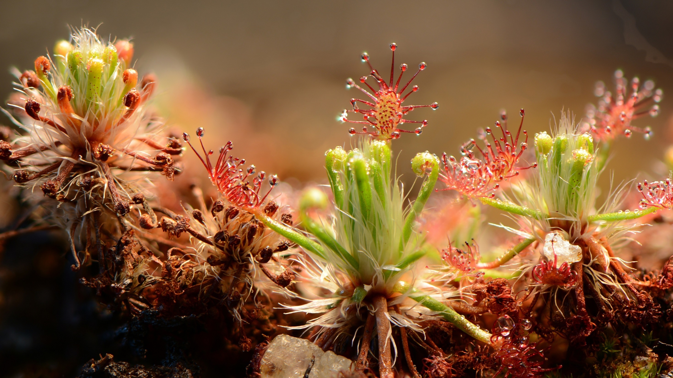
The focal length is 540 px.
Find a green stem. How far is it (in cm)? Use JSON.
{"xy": [446, 313], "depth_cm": 2.8}
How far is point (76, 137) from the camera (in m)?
0.031
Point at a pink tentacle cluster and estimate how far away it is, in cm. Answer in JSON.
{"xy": [385, 103], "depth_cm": 3.0}
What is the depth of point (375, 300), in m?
0.029
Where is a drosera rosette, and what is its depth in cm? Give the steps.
Pixel: (362, 247)
Edge pixels: (358, 366), (372, 138)
Span in pixels = √((372 − 358)² + (366 − 138)²) = 228 px
Real span ≈ 1.2 cm
Depth = focal length × real span / span in pixels = 540 × 1.2 / 228 = 2.8 cm
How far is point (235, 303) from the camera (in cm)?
3.0
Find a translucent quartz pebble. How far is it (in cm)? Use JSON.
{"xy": [560, 249], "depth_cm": 2.9}
